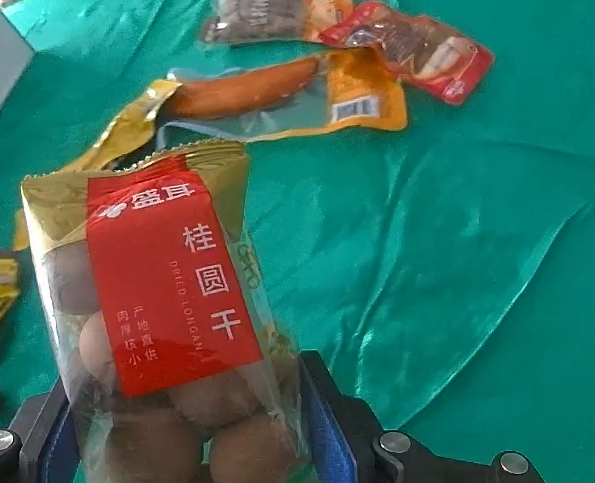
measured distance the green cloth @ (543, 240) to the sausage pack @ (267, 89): 0.19m
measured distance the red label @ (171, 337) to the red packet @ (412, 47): 0.26m
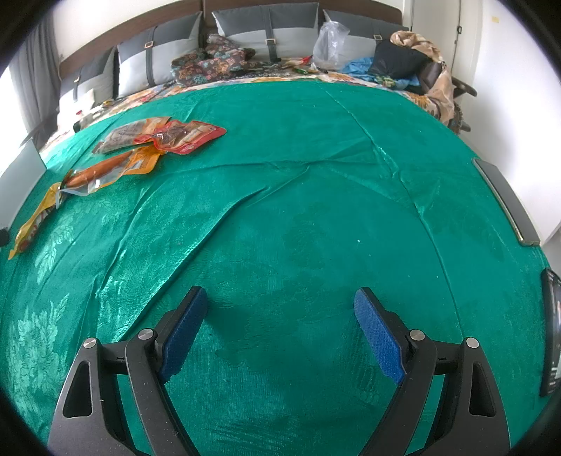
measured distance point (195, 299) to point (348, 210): 0.12m
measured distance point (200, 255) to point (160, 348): 0.08m
